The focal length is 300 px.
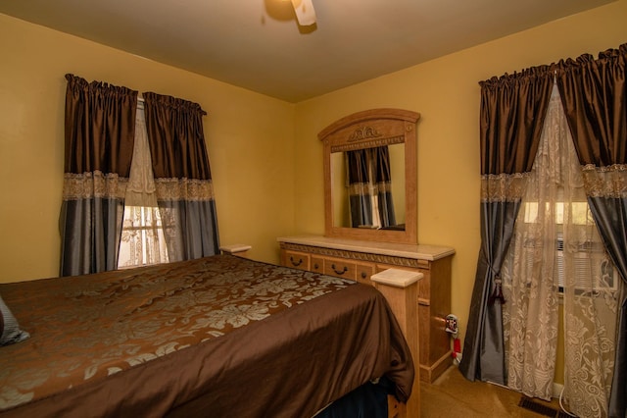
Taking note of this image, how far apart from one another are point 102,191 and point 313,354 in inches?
77.5

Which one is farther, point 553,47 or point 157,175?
point 157,175

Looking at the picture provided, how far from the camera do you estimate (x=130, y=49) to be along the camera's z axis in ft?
7.81

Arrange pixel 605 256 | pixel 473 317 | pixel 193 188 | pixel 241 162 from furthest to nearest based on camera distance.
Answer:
pixel 241 162, pixel 193 188, pixel 473 317, pixel 605 256

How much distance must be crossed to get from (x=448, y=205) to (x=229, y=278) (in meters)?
1.83

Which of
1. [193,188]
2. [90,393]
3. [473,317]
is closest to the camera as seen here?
[90,393]

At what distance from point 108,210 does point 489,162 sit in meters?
2.79

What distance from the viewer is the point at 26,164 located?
6.64ft

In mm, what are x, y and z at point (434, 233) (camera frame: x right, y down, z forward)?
(1039, 206, 2615)

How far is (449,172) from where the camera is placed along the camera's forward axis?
2.54m

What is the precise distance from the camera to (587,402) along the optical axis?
1.81 meters

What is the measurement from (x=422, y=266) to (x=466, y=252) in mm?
473

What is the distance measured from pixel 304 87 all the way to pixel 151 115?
153 cm

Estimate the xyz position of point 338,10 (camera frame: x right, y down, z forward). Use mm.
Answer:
(155, -1233, 1894)

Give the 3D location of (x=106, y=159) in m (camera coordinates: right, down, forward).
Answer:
(-1.54, -0.37, 2.26)

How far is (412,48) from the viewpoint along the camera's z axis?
2.40 metres

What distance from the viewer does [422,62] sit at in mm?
2639

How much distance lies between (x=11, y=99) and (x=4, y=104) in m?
0.05

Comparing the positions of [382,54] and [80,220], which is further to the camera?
[382,54]

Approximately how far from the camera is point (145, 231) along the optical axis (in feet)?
8.13

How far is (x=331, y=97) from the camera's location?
11.0ft

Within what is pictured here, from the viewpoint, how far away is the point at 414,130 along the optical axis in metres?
2.66

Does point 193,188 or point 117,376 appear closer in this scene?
point 117,376
